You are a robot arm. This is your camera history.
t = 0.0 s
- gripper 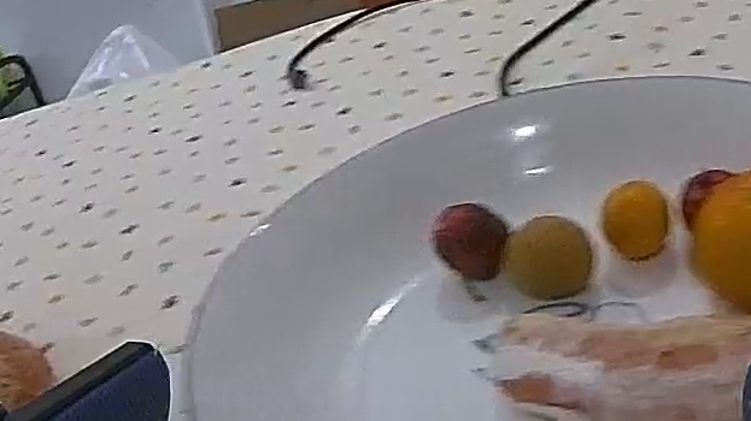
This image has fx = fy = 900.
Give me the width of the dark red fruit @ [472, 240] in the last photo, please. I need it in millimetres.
about 24 millimeters
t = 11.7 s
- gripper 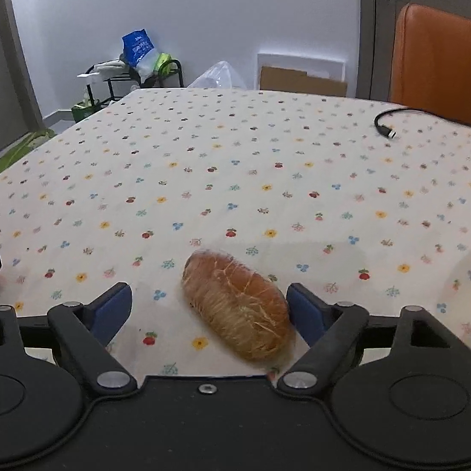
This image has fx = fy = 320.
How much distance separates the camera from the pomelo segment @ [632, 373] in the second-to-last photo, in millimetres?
about 207 millimeters
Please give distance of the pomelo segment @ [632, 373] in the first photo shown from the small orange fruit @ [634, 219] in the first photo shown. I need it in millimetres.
about 74 millimeters
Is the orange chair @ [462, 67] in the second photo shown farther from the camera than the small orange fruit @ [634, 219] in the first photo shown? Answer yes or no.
yes
